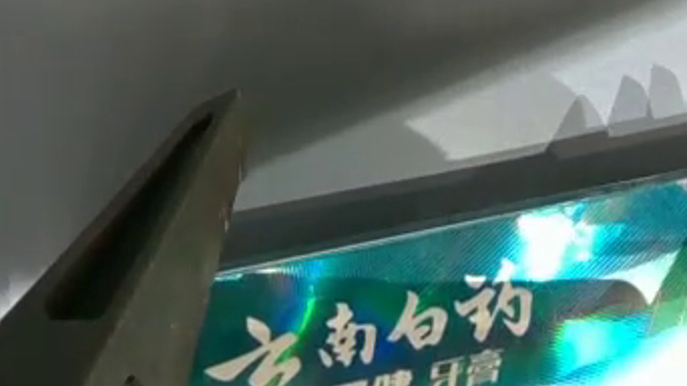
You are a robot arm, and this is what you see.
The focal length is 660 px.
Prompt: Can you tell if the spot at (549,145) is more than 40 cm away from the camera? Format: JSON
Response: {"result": false}

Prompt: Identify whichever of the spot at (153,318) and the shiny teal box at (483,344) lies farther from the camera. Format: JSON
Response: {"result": "shiny teal box at (483,344)"}

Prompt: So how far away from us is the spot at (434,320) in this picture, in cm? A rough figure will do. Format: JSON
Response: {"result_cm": 14}

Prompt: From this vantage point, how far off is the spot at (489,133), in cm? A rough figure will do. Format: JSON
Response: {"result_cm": 17}

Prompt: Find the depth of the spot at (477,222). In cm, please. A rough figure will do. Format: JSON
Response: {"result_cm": 15}

